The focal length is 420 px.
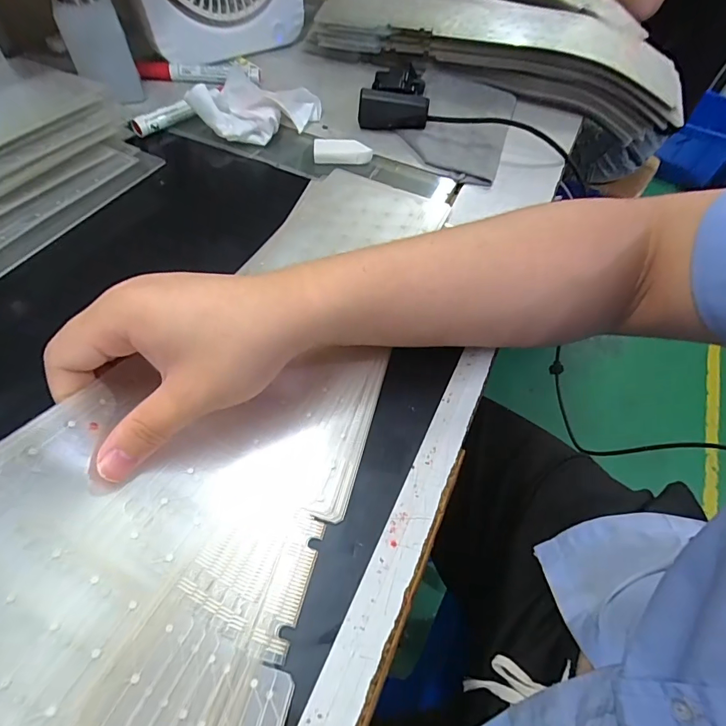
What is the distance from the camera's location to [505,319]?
246 mm

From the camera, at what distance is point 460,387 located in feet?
0.876

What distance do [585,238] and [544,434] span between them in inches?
13.31

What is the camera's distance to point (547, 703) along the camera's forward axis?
303mm

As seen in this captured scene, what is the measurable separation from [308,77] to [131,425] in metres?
0.499

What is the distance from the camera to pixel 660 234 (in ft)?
0.830

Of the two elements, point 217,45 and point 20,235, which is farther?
point 217,45

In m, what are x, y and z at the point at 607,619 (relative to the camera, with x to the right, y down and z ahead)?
(0.187, 0.196, 0.320)

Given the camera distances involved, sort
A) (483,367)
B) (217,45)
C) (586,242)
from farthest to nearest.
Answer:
(217,45), (483,367), (586,242)

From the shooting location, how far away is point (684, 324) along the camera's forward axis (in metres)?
0.268

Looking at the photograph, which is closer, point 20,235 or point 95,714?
point 95,714

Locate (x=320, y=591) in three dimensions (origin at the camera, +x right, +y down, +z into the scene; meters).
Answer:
(-0.020, 0.108, 0.198)

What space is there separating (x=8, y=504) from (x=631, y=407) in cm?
143.3

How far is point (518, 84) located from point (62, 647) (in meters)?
0.608

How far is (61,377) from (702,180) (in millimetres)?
2782

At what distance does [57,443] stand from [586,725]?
1.183 feet

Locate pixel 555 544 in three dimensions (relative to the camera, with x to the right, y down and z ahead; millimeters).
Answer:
(191, 179, 413)

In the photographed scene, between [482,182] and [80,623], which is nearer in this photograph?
[80,623]

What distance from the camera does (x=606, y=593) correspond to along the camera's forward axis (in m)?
0.358

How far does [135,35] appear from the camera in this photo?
45.9cm

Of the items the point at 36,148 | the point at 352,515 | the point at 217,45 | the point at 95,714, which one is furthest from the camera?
the point at 217,45

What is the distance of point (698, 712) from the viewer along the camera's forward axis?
0.212 metres

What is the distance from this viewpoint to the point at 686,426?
4.075ft
